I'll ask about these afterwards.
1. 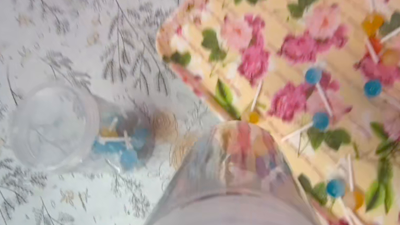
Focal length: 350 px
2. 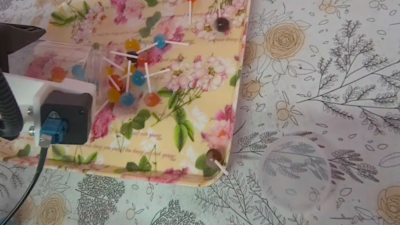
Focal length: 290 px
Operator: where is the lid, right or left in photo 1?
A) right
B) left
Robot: B
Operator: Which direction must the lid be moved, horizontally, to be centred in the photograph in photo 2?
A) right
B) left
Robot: B
